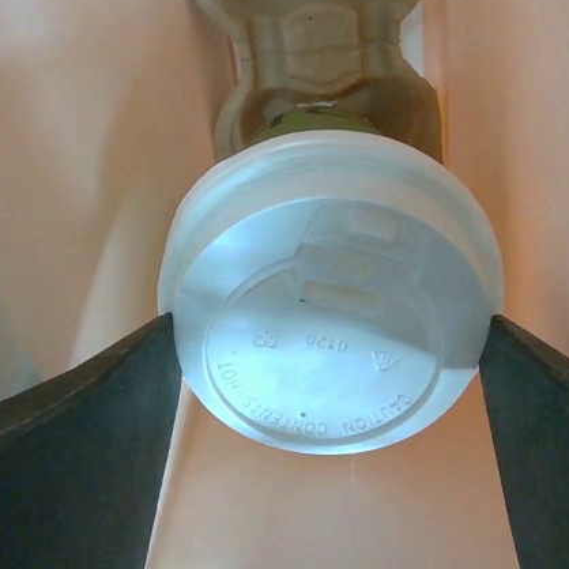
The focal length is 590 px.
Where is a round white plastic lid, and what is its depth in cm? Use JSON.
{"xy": [332, 277], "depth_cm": 12.8}
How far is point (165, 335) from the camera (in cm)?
13.1
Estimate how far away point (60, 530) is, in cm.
8.2
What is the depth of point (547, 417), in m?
0.099
